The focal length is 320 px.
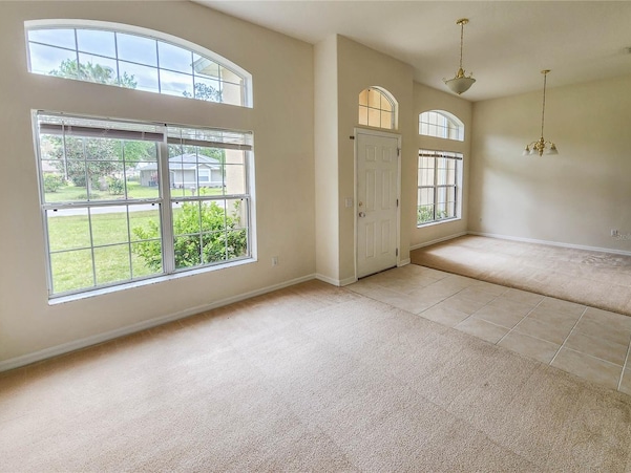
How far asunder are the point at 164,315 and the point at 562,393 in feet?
11.2

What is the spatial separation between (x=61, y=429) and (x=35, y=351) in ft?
3.62

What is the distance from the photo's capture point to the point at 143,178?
3.19m

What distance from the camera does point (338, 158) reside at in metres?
4.14

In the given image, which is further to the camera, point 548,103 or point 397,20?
point 548,103

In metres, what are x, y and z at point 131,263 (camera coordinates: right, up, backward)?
(-1.82, -0.27, -3.19)

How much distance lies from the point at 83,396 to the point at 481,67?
6353 mm

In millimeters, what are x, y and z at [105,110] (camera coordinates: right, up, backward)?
(-1826, 1095, -2805)

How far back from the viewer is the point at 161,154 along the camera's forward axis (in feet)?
10.6

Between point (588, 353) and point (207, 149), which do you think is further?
point (207, 149)

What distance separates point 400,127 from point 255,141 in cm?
237

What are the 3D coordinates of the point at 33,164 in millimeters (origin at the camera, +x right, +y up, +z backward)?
(-2233, 572, -2554)

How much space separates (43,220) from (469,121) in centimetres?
789

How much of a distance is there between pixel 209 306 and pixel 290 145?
2.21m

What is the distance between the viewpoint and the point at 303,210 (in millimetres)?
4396

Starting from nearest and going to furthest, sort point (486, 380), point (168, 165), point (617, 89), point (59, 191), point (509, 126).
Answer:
point (486, 380), point (59, 191), point (168, 165), point (617, 89), point (509, 126)

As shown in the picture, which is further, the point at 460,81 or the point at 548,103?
the point at 548,103

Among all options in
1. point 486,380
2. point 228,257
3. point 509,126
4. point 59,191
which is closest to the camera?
point 486,380

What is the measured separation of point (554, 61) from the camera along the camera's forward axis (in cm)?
478

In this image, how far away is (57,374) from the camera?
8.14ft

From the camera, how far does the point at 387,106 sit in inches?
191

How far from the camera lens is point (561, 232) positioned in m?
6.44

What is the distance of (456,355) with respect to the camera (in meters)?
2.64
